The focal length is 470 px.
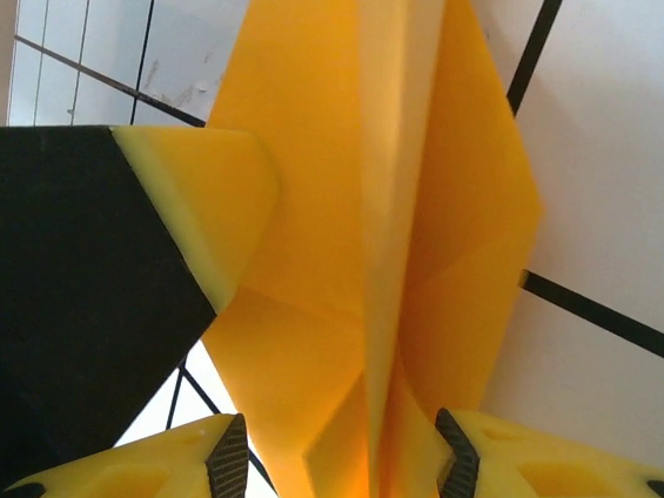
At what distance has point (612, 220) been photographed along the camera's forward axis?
86 millimetres

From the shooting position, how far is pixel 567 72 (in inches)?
3.63

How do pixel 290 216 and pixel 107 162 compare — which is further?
pixel 290 216

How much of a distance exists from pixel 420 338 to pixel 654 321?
0.048m

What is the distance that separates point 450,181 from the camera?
0.346ft

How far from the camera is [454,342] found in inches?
4.21

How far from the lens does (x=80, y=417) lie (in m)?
0.062

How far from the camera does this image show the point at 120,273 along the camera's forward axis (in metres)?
0.065

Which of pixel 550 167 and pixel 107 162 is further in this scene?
pixel 550 167

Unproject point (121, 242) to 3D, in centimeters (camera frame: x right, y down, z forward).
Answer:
(-2.9, -0.1, 6.5)

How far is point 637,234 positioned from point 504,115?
0.116 feet

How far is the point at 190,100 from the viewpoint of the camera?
0.199 meters

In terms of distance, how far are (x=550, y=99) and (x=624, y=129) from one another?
16 millimetres

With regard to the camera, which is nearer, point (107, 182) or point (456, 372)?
point (107, 182)

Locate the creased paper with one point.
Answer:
(366, 214)

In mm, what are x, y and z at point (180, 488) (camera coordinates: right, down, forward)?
(-21, 33, 63)

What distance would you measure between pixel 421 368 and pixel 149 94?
0.630 feet

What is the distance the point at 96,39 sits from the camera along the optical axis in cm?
28.4
